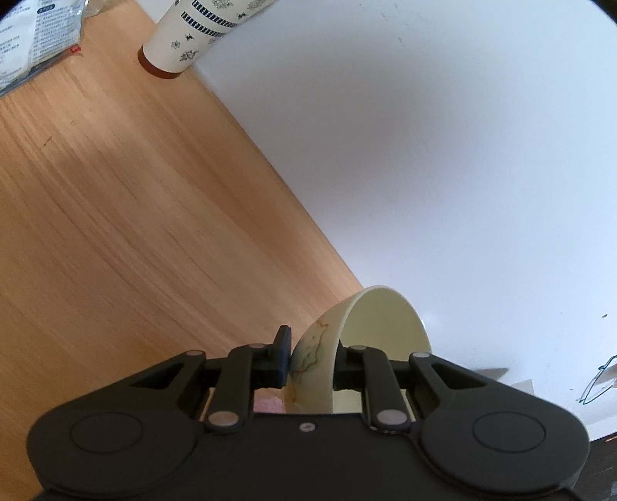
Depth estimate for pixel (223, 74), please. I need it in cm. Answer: 28.5 centimetres
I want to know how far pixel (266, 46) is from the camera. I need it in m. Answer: 0.252 metres
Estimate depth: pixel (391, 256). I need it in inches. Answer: 16.3 inches
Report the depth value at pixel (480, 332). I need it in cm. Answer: 47.5 centimetres
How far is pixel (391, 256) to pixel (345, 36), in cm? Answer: 30.1 centimetres
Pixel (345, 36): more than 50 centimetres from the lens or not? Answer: nope
